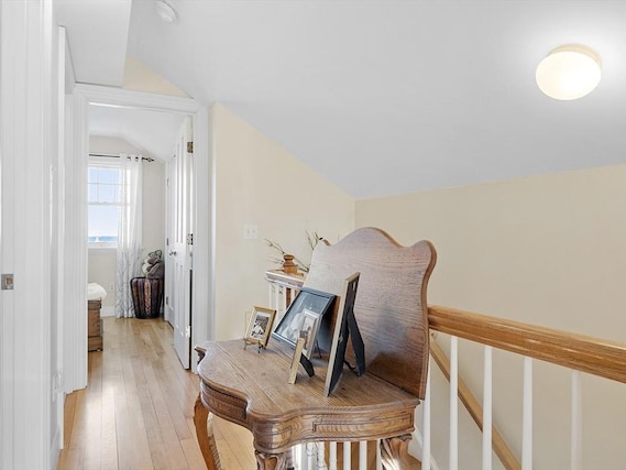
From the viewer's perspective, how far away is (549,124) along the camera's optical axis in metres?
1.95

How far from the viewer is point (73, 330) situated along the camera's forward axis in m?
3.13

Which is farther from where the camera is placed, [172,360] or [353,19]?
[172,360]

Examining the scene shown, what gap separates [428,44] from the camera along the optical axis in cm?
194

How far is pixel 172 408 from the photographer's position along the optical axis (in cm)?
283

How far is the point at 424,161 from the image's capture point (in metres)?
2.70

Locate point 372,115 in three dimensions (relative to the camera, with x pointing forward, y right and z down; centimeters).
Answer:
(258, 34, -70)

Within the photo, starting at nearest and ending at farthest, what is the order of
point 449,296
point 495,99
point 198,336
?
point 495,99 → point 449,296 → point 198,336

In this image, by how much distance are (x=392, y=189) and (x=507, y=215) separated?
38.1 inches

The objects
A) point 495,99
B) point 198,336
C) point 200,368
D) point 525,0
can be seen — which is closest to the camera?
point 200,368

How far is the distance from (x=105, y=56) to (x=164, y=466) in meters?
2.39

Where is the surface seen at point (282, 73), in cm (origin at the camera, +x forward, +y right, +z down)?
(270, -19, -99)

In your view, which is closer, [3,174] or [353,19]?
[3,174]

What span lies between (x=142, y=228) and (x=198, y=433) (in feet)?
17.2

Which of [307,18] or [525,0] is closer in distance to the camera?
[525,0]

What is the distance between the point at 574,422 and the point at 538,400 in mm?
1595

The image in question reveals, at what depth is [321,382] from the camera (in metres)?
1.16

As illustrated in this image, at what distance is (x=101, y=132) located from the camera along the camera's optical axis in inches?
233

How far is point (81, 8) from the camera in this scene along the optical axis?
2.18 meters

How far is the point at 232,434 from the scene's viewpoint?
99.6 inches

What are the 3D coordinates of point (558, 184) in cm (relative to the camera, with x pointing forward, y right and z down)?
(218, 119, -25)

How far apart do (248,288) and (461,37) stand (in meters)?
2.25

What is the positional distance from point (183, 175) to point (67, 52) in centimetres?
161
